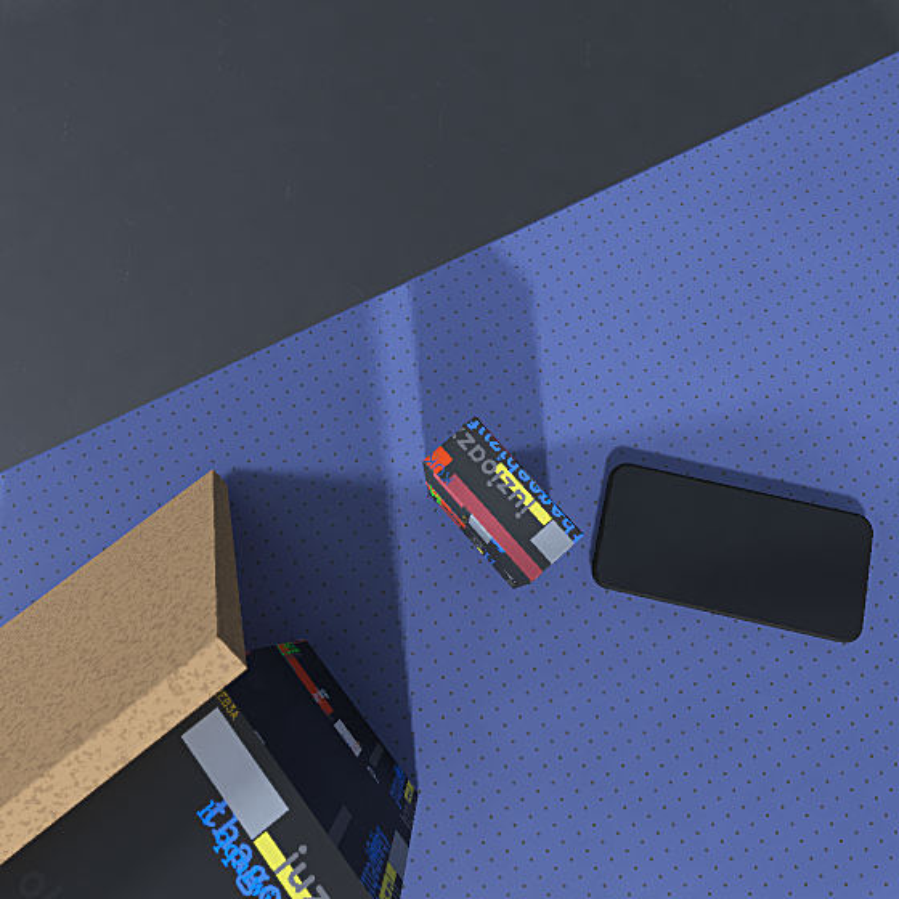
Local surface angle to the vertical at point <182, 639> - 29°
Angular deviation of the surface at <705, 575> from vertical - 90°
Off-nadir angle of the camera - 12°
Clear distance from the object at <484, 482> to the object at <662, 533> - 0.02 m
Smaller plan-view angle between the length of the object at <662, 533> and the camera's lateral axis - 13°
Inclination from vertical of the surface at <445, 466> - 90°
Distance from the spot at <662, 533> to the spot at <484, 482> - 0.14 m
